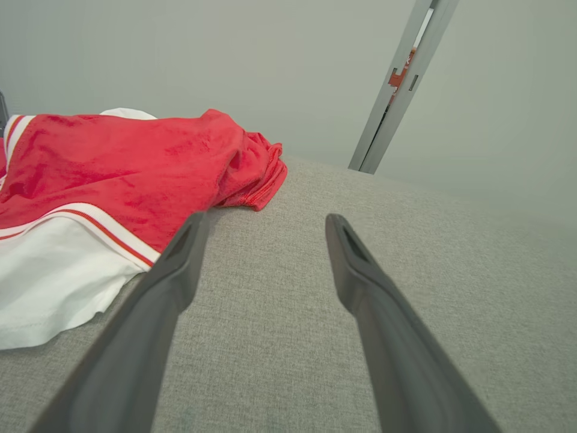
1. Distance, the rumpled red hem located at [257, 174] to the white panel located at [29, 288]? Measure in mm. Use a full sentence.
The rumpled red hem located at [257, 174] and the white panel located at [29, 288] sit about 217 millimetres from each other.
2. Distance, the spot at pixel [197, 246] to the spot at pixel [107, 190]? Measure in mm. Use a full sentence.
The spot at pixel [197, 246] and the spot at pixel [107, 190] sit about 169 millimetres from each other.
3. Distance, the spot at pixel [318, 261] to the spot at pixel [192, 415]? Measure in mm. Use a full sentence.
The spot at pixel [318, 261] and the spot at pixel [192, 415] sit about 157 millimetres from each other.
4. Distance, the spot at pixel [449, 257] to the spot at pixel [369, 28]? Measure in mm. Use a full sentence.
The spot at pixel [449, 257] and the spot at pixel [369, 28] sit about 524 millimetres from each other.
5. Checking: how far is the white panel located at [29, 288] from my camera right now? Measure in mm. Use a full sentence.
The distance between the lens and the white panel located at [29, 288] is 157 millimetres.
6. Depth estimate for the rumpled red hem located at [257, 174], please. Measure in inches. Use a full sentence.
The rumpled red hem located at [257, 174] has a depth from the camera of 12.4 inches.
